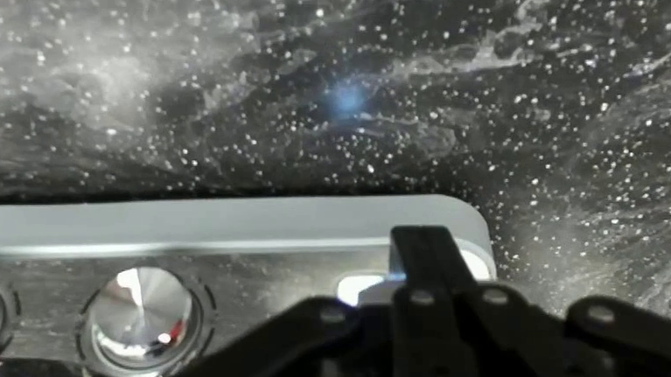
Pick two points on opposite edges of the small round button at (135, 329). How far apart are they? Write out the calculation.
True size ≈ 3.1 cm
Edge pixels: (98, 361), (185, 287)
Size in the image = √((185 − 98)² + (361 − 287)²) = 114 px
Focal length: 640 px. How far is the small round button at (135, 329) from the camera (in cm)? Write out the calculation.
Distance = focal length × true size ÷ size in the image = 640 × 3.1 ÷ 114 = 17.4 cm
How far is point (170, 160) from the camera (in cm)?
20.7
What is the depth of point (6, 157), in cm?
20.4
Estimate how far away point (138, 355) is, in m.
0.173
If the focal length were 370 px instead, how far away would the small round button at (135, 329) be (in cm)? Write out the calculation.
Distance = focal length × true size ÷ size in the image = 370 × 3.1 ÷ 114 = 10.1 cm
